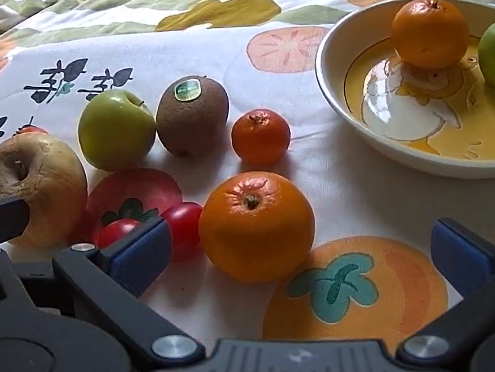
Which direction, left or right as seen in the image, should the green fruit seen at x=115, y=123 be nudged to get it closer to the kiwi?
right
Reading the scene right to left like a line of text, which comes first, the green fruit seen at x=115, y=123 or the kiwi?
the kiwi
